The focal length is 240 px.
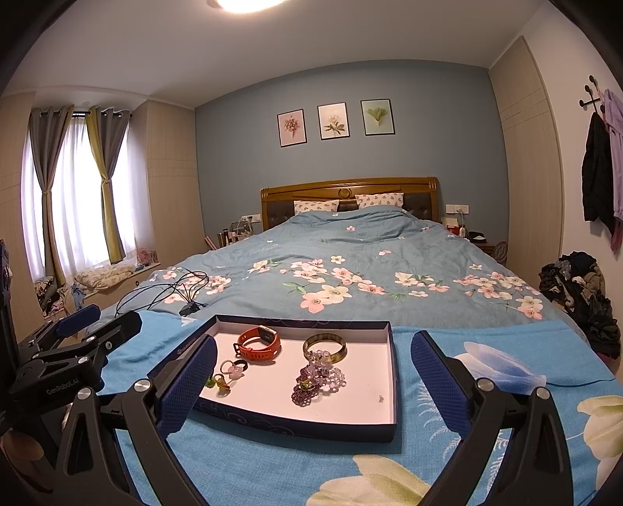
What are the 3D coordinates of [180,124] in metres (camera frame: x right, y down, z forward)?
(-1.627, -1.779, 2.204)

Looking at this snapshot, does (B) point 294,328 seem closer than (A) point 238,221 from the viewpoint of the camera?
Yes

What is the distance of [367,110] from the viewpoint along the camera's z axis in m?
1.940

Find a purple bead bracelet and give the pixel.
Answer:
[317,380]

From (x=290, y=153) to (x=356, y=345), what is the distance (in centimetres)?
238.4

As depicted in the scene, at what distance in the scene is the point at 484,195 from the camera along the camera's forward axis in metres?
1.853

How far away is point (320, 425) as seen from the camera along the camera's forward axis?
178 mm

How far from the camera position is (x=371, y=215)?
1880mm

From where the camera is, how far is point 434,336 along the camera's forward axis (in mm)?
316

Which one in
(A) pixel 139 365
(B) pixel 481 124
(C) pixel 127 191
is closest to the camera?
(A) pixel 139 365

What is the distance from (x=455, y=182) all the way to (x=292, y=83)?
201.4 centimetres

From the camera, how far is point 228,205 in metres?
2.679

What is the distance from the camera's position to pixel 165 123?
1984mm

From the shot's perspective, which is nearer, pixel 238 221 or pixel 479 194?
pixel 479 194

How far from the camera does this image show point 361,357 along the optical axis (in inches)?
12.08

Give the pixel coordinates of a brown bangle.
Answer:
(325, 345)

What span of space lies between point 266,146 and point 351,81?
1.177 metres

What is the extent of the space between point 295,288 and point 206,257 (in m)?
0.872

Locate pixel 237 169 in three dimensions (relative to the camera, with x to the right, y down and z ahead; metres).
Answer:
(-0.869, -1.156, 2.508)
